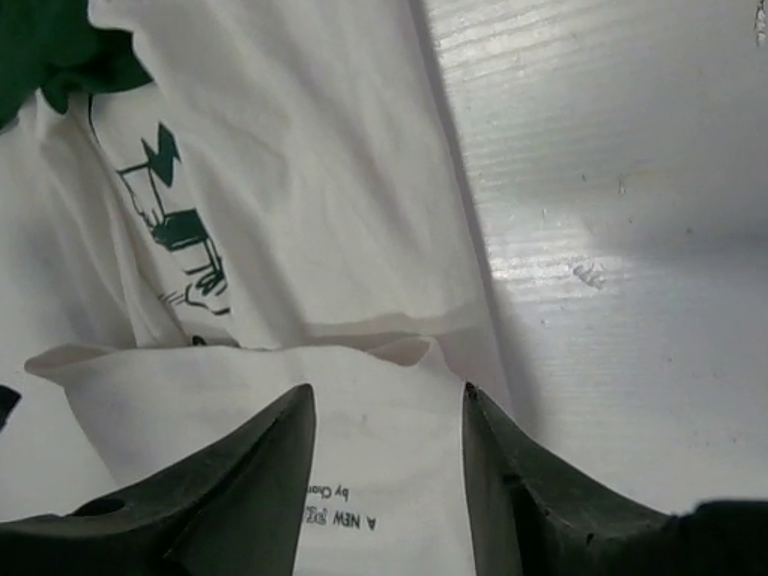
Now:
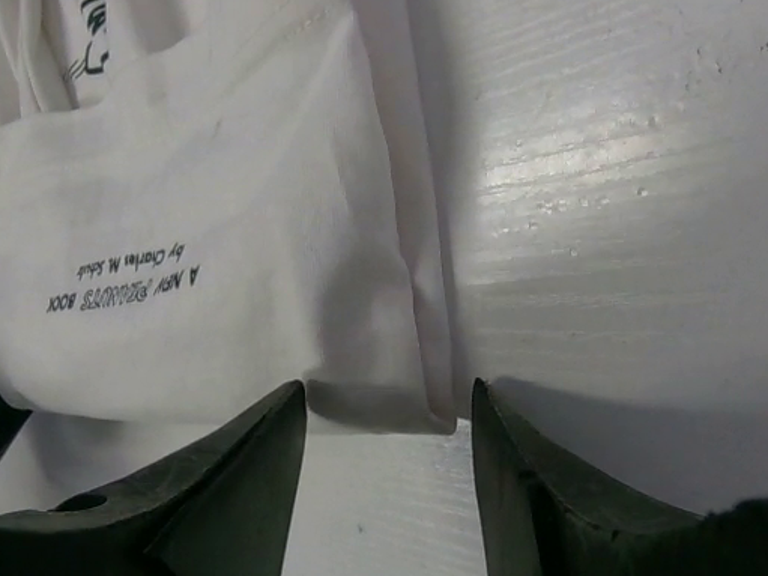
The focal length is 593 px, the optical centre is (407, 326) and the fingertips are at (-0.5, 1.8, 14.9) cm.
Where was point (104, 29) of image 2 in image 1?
[216, 296]
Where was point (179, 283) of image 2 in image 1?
[359, 525]
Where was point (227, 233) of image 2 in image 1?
[396, 503]
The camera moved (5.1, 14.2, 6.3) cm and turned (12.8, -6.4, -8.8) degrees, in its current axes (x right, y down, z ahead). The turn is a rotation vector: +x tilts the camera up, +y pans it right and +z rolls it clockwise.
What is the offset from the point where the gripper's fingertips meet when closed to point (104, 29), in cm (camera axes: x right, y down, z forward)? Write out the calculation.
Match in image 1: (216, 296)
Lens distortion: small
Corrected for the turn = (216, 296) rotated by (-12.8, 6.4, 8.8) degrees = (282, 405)
Parallax in y = 405 − 29 = 376 px
Pixels from centre = 405 − 326 = 79 px
Depth = (focal length × move down − pixels from centre × move ahead) / parallax = (593 × 14.2 − 79 × 6.3) / 376 = (8420.6 − 497.7) / 376 = 7922.9 / 376 = 21.1 cm
Right of the camera ≈ -10.9 cm
Down from the camera ≈ -10.7 cm
From the fingertips = (right, down, depth) − fingertips = (-10.9, -10.7, 21.1) − (-0.5, 1.8, 14.9) = (-10.4, -12.5, 6.2) cm
Would closing now pinch that exact spot? no
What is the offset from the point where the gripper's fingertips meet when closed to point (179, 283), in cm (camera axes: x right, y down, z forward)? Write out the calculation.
Match in image 1: (359, 525)
Lens distortion: small
Corrected for the turn = (359, 525) rotated by (-12.8, 6.4, 8.8) degrees = (380, 679)
Parallax in y = 679 − 283 = 396 px
Pixels from centre = 679 − 326 = 353 px
Depth = (focal length × move down − pixels from centre × move ahead) / parallax = (593 × 14.2 − 353 × 6.3) / 396 = (8420.6 − 2223.9) / 396 = 6196.7 / 396 = 15.6 cm
Right of the camera = (x − centre x) × depth / focal length = (179 − 407) × 15.6 / 593 = -6.0 cm
Down from the camera = (y − centre y) × depth / focal length = (283 − 326) × 15.6 / 593 = -1.1 cm
From the fingertips = (right, down, depth) − fingertips = (-6.0, -1.1, 15.6) − (-0.5, 1.8, 14.9) = (-5.5, -2.9, 0.7) cm
Would closing now pinch that exact spot? no
